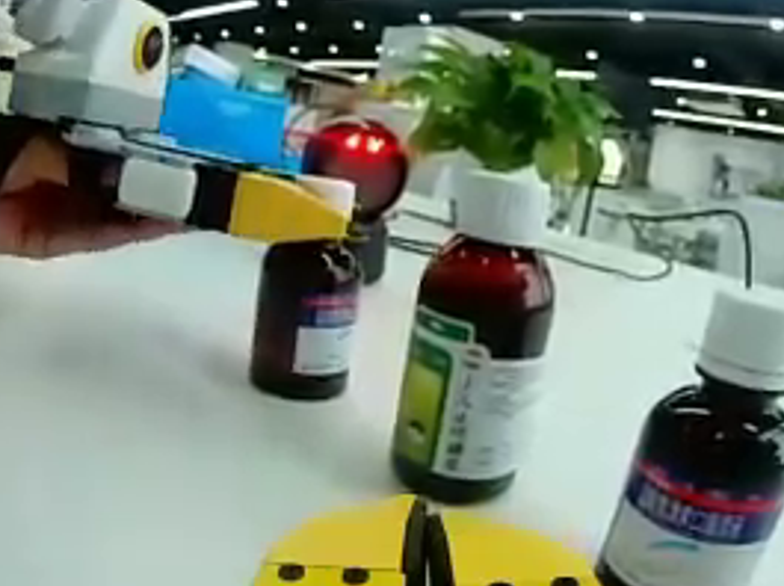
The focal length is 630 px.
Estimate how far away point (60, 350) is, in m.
0.256
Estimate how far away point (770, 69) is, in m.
4.917
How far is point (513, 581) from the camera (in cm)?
7.7
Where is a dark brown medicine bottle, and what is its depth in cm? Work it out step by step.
Location: (483, 312)
Edges: (415, 325), (546, 349)
Apparent span = sqrt((546 - 415)**2 + (349 - 325)**2) = 133 px
Physical span ~ 4.4 cm
Depth = focal length * physical span / apparent span = 630 * 4.4 / 133 = 20.8 cm
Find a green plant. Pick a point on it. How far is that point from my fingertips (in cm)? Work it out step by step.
Where the fingertips would meet: pixel (499, 458), depth ~ 12.8 cm
Green plant: pixel (501, 110), depth ~ 92.1 cm
Forward = object depth - fingertip depth = 92.1 - 12.8 = 79.3 cm
Right of the fingertips ~ 6.9 cm
Down from the fingertips ~ -19.3 cm
Total distance = sqrt(forward**2 + right**2 + down**2) = sqrt(79.3**2 + 6.9**2 + (-19.3)**2) = 81.9 cm
